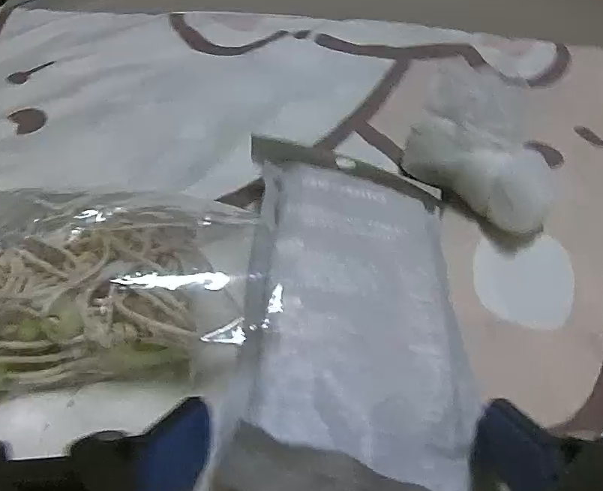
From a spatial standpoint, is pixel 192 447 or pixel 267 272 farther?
pixel 267 272

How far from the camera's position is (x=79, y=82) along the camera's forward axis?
313mm

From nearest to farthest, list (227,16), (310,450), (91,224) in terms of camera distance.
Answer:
(310,450), (91,224), (227,16)

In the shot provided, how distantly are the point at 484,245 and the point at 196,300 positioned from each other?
0.400 ft

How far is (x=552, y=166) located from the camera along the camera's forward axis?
26.9cm

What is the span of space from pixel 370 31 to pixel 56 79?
218mm

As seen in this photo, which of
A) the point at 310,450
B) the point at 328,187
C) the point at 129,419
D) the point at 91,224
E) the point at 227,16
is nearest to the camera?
the point at 310,450

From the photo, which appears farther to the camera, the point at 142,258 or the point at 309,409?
the point at 142,258

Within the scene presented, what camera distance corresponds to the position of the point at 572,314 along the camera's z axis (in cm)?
19.4

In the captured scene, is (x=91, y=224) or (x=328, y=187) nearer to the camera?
(x=91, y=224)

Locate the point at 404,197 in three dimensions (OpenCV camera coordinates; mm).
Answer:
(39, -19, 210)

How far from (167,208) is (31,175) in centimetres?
9.5

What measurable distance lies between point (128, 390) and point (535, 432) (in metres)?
0.11

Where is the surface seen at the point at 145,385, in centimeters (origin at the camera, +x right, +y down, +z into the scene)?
(-4.7, 4.1, 15.9)

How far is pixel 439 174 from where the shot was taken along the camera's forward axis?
9.16 inches

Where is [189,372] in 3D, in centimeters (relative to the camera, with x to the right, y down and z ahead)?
(-3.4, 3.8, 16.4)

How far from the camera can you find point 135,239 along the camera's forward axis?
0.17 meters

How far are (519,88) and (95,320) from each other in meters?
0.30

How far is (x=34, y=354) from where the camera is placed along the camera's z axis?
0.15 m

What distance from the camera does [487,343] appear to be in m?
0.18

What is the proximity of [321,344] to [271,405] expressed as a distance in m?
0.03

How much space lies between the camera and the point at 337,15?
460mm

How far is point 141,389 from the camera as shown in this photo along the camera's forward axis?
0.16 m
